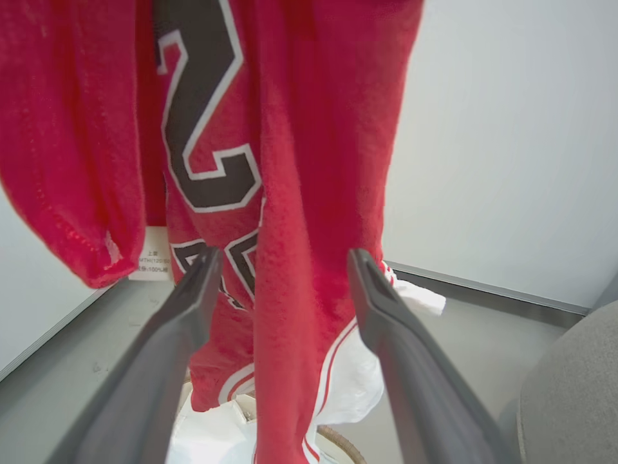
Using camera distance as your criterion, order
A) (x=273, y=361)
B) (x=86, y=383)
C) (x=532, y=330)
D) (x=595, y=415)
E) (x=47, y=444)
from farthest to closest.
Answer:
1. (x=532, y=330)
2. (x=86, y=383)
3. (x=47, y=444)
4. (x=595, y=415)
5. (x=273, y=361)

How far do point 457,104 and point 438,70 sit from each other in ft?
0.19

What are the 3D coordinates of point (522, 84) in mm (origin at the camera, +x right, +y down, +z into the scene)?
(299, -208, 468)

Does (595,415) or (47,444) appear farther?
(47,444)

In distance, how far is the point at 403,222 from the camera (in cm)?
64.5

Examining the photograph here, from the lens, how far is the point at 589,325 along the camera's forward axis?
35.8cm

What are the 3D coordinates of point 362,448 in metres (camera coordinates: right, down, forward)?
(0.079, 0.323, 0.478)

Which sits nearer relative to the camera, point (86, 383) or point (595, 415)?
point (595, 415)

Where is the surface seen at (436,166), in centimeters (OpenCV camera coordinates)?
(21.6, -11.2, 56.8)

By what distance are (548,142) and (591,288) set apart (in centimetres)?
28.8

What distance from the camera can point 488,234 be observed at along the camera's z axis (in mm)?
603

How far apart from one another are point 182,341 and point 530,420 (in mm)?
474

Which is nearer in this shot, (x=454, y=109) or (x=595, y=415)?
(x=595, y=415)

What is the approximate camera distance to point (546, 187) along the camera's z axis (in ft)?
1.74

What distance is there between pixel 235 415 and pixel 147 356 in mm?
405

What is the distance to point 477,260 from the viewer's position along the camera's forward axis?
636 mm

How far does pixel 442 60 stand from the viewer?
1.581 ft

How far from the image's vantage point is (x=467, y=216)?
23.53 inches

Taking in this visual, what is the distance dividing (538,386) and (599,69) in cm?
41.1

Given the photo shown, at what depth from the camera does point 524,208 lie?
557 millimetres

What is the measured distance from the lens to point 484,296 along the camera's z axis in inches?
29.02

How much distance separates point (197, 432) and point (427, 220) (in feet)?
1.71

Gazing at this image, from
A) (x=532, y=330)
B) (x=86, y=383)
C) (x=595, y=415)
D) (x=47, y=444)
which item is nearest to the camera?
(x=595, y=415)
